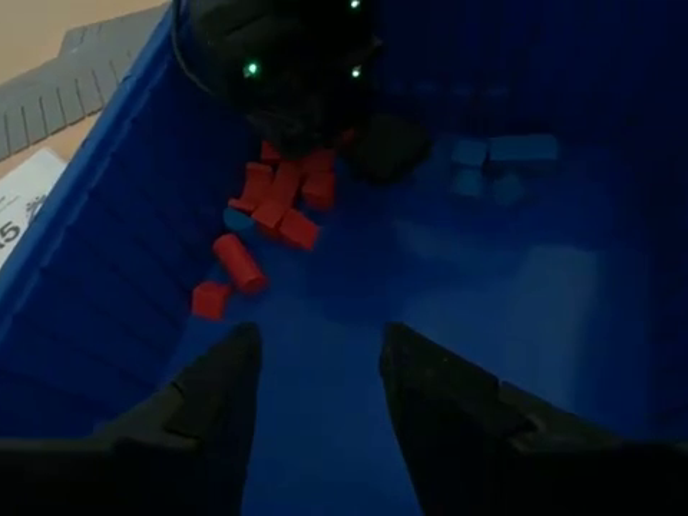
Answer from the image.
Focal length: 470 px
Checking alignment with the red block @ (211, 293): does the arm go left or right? That's left.
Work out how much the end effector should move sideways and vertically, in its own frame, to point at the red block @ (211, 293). Move 0.080 meters left and 0.133 meters down.
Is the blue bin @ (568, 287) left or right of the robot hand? Should be right.
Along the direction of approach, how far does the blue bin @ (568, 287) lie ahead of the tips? About 0.274 meters, forward only.
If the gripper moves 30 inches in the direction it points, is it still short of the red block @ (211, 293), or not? no
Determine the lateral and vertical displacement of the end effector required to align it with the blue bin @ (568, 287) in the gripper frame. The gripper should go 0.240 meters right and 0.103 meters down.
